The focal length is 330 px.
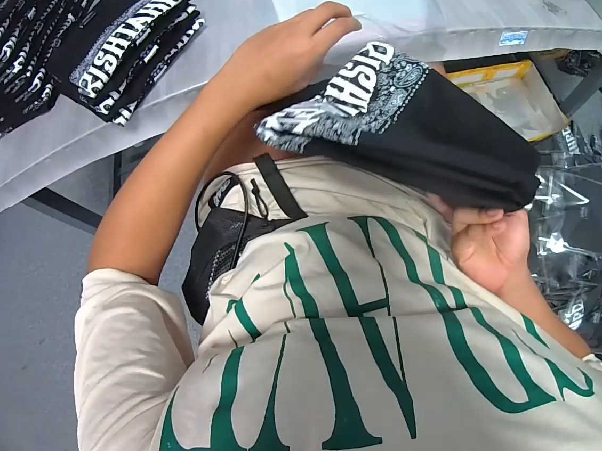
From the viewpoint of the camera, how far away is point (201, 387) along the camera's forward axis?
8.39 inches

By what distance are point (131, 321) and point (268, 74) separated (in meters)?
0.27

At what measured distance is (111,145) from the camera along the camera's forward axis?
18.93 inches

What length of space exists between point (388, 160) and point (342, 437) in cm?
21.2

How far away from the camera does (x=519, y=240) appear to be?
29.8cm

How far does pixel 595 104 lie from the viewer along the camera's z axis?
97.9 cm

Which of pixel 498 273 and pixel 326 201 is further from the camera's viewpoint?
pixel 326 201

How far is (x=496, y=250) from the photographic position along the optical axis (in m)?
0.31

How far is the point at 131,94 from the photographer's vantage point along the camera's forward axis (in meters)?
0.42

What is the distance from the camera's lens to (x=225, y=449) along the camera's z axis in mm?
163

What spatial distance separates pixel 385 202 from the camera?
40.8 centimetres

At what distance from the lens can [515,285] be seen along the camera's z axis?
30.4 centimetres

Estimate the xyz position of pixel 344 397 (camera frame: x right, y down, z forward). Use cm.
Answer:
(2.5, 11.6, 19.8)

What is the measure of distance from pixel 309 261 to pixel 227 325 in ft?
0.36

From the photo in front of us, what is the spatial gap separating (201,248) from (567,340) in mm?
514

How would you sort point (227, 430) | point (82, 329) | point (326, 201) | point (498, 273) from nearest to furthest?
point (227, 430) → point (82, 329) → point (498, 273) → point (326, 201)

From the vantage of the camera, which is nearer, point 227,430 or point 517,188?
point 227,430

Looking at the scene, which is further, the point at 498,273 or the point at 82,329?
the point at 498,273

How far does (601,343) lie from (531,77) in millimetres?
1059

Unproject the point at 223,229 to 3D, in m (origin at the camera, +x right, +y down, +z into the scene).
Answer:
(-0.102, 0.006, 0.424)

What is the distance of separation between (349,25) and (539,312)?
0.40 metres

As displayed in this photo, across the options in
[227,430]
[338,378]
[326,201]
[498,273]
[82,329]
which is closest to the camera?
[227,430]

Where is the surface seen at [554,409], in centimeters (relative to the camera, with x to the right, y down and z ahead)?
(16.9, 13.7, 15.2)
